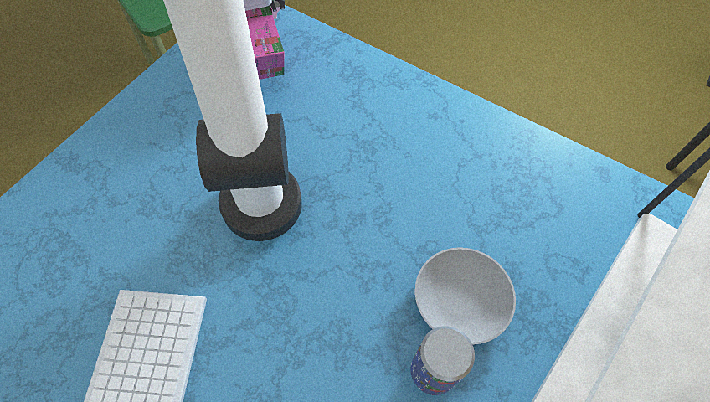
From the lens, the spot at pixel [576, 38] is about 2109 millimeters away.
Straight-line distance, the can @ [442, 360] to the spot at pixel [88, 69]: 1957 millimeters.
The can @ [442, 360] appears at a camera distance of 602 millimeters.
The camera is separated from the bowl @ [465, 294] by 765 millimeters.
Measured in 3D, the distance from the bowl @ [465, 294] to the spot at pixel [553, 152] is 323 millimeters.
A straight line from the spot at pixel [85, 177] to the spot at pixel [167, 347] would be 354 millimeters long.
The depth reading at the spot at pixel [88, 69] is 2000 millimeters.
